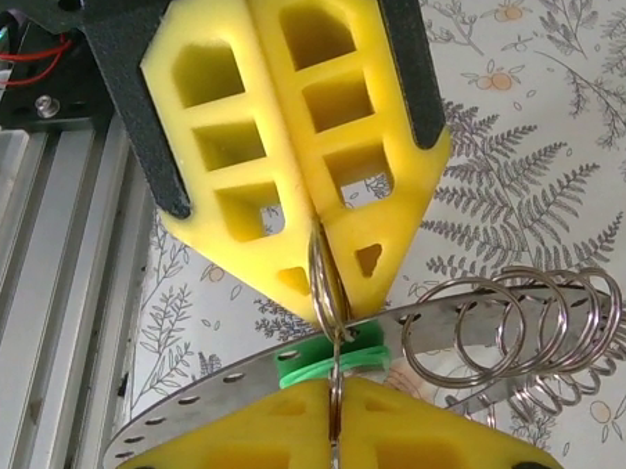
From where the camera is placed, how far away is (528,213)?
265mm

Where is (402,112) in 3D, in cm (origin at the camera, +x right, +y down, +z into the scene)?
(1.5, -2.0, 8.9)

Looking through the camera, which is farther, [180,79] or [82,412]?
[82,412]

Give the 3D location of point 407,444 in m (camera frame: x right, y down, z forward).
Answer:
(0.013, 0.028, 0.073)

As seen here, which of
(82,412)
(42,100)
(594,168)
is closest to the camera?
(82,412)

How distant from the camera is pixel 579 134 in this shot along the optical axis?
28.2cm

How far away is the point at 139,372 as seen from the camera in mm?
253

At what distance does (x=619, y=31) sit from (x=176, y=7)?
31.7 cm

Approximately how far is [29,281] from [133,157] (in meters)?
0.09

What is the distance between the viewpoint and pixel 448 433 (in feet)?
0.24

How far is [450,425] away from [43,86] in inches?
13.23

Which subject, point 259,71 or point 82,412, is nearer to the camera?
point 259,71

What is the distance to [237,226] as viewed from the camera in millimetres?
98

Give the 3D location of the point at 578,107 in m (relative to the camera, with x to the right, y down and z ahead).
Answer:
(0.147, -0.070, 0.290)

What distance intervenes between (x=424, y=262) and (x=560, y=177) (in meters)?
0.09

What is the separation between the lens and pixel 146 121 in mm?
91

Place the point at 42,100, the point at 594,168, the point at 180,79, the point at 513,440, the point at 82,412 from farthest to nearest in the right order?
the point at 42,100, the point at 594,168, the point at 82,412, the point at 180,79, the point at 513,440

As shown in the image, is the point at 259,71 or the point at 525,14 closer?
the point at 259,71

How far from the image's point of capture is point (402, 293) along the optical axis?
10.03 inches

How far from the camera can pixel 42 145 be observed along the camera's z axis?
0.32 m

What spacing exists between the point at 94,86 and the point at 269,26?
275 mm

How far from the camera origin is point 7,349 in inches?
10.48

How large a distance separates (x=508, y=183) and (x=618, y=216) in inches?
2.12
